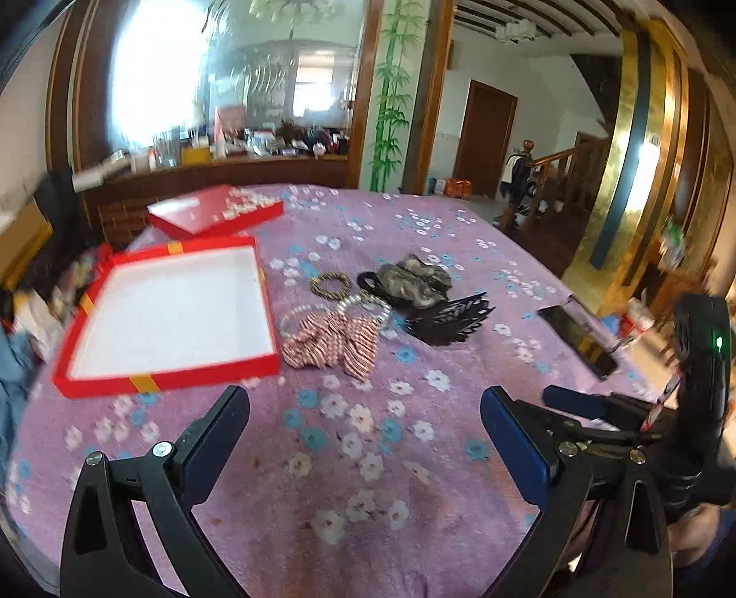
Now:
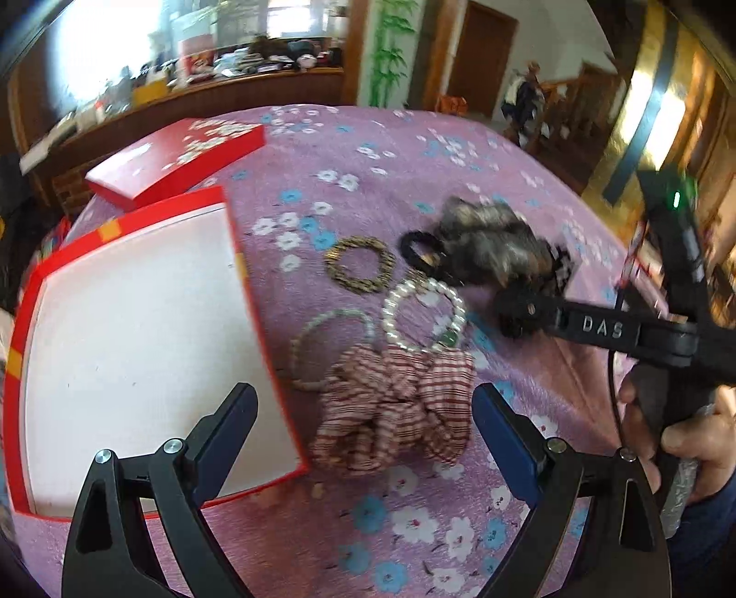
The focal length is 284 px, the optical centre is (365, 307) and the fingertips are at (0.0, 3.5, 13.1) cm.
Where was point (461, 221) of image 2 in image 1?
[390, 269]
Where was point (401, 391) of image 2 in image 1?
[333, 328]
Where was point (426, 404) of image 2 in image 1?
[346, 336]
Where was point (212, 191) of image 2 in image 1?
[247, 238]
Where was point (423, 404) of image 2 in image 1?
[344, 336]
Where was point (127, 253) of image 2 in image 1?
[184, 265]
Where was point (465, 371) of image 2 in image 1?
[371, 325]
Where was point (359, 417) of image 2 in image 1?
[308, 333]
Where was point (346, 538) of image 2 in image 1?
[291, 406]
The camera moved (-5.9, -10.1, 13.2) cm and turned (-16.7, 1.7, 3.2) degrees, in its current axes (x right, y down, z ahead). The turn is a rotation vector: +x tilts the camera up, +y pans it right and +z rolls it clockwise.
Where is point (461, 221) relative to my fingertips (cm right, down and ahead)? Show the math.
In image 1: (390, 269)
Lens distortion: small
With the camera's turn undone = (390, 269) rotated by (16.7, -1.7, -3.2) degrees = (378, 178)
Parallax in x = 378 − 461 = -83 px
Pixels from centre = 378 − 365 = 13 px
Depth = (focal length × move right − pixels from centre × move ahead) / parallax = (284 × (-5.9) − 13 × 13.2) / (-83) = (-1675.6 − 171.6) / (-83) = -1847.2 / (-83) = 22.3 cm
Right of the camera ≈ 8.1 cm
Down from the camera ≈ -7.3 cm
Offset = (right, down, depth) − fingertips = (8.1, -7.3, 22.3) − (0.0, 3.5, 13.1) = (8.1, -10.8, 9.2) cm
If I closed now, would that point be between the fingertips? no
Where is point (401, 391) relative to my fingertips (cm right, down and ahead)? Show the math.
In image 1: (333, 328)
Lens distortion: small
With the camera's turn undone = (333, 328) rotated by (16.7, -1.7, -3.2) degrees = (323, 246)
Parallax in y = 246 − 391 = -145 px
Pixels from centre = 246 − 307 = -61 px
Depth = (focal length × move down − pixels from centre × move ahead) / parallax = (284 × (-10.1) − (-61) × 13.2) / (-145) = (-2868.4 − (-805.2)) / (-145) = -2063.2 / (-145) = 14.2 cm
Right of the camera = (x − centre x) × depth / focal length = (401 − 365) × 14.2 / 284 = 1.8 cm
Down from the camera = (y − centre y) × depth / focal length = (391 − 307) × 14.2 / 284 = 4.2 cm
Offset = (right, down, depth) − fingertips = (1.8, 4.2, 14.2) − (0.0, 3.5, 13.1) = (1.8, 0.7, 1.1) cm
If I closed now, would that point be between the fingertips? maybe
